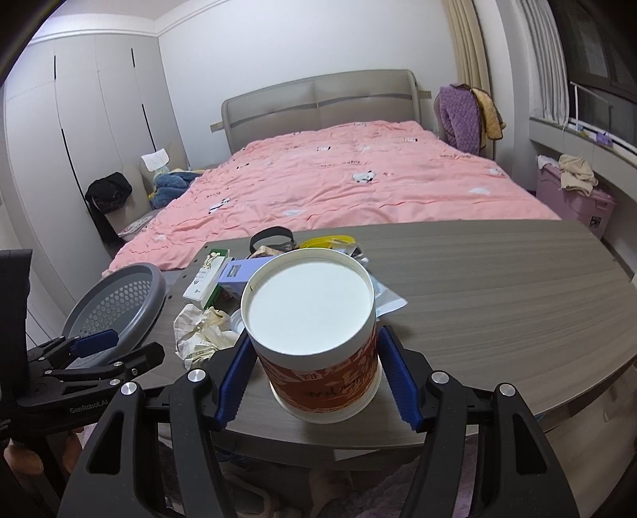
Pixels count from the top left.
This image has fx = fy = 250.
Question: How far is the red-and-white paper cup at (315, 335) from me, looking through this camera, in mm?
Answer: approximately 84 mm

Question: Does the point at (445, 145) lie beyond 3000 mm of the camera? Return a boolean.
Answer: false

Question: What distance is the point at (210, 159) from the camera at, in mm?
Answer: approximately 2397 mm

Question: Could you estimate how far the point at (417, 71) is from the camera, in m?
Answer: approximately 1.630 m

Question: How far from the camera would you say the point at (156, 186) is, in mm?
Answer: approximately 1429 mm

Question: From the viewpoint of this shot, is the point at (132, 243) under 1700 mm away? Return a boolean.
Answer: true

